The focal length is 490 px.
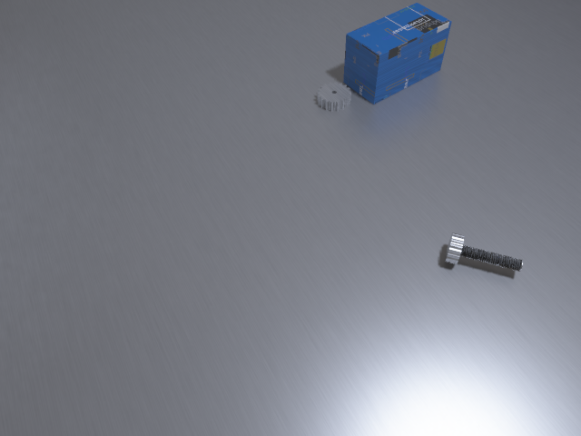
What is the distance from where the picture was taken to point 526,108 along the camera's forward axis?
2.032 ft

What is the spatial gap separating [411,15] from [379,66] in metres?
0.101

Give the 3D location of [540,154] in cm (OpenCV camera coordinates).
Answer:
(29.0, -7.3, 56.7)

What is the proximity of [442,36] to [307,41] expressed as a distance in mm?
203

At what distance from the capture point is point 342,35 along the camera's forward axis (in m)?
0.739

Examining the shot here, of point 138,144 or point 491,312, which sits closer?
point 491,312

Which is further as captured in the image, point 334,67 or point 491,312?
point 334,67

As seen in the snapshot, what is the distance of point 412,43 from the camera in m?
0.600

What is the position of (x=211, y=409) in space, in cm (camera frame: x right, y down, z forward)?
(-6.5, 15.6, 39.8)

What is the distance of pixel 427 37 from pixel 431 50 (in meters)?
0.027

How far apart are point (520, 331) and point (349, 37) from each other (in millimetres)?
392

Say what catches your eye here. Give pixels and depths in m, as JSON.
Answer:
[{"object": "box", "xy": [395, 52], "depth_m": 0.591}, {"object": "bolt", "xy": [478, 254], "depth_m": 0.462}, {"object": "gear", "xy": [334, 96], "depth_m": 0.625}]

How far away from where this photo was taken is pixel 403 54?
1.978ft

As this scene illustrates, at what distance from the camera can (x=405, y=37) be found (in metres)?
0.599

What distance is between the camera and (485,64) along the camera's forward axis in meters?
0.682

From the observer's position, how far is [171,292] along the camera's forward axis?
468mm

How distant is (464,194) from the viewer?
20.97 inches
